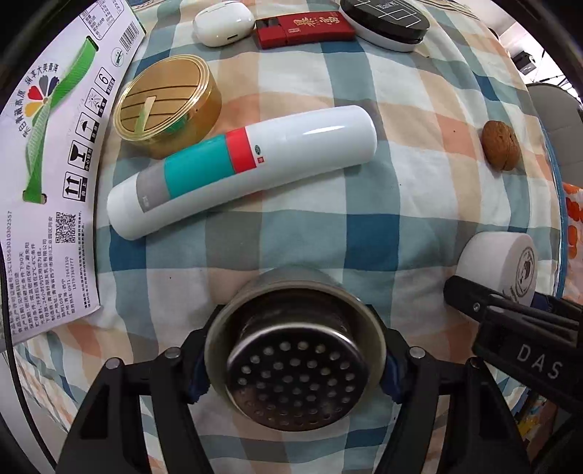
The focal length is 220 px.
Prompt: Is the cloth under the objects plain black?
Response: No, it's checked in several colours.

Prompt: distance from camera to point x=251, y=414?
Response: 69 mm

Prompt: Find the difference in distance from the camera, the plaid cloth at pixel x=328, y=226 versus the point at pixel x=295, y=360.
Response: 56 mm

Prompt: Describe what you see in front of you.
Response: Black gripper parts are over a checked cloth in blue, peach and white, with a round metallic object with a dark, dotted face between them, and a white tube with teal and red bands, a gold round tin, a brown nut-like object and other small items around it.

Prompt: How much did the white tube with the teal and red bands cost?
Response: Can't tell from the photo.

